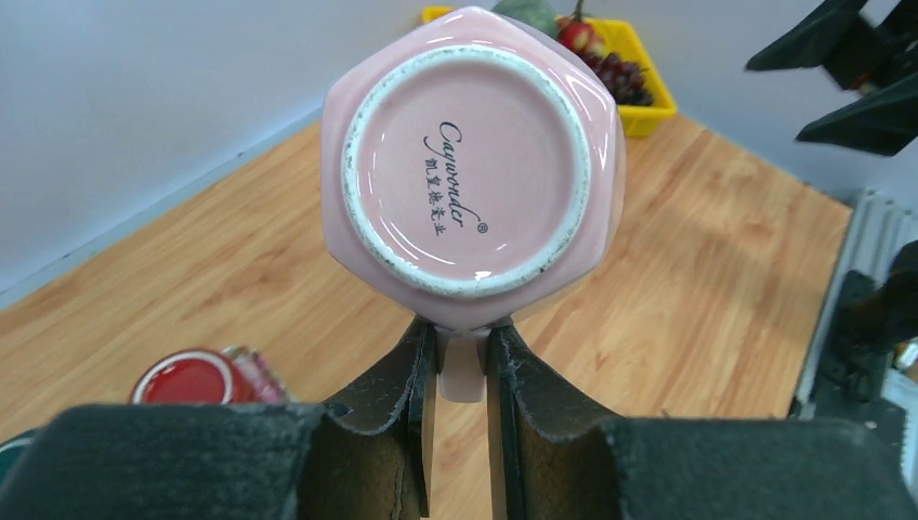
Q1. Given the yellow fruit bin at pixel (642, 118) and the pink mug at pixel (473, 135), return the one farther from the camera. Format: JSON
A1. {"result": "yellow fruit bin"}

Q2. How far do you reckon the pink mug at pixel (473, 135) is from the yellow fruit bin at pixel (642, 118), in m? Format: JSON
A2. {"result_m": 0.704}

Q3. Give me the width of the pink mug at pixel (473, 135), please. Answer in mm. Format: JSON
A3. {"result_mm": 58}

